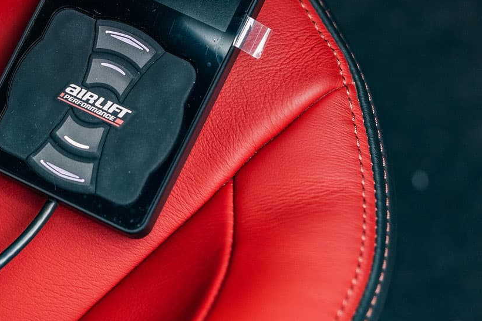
The real-world length of the air lift performance logo comes to approximately 21 mm.
The straight-line distance between the glossy black plastic housing near [145, 12] and the black remote control near [135, 33] is 8 mm.
The range from the camera to the glossy black plastic housing near [145, 12] is 358 mm.
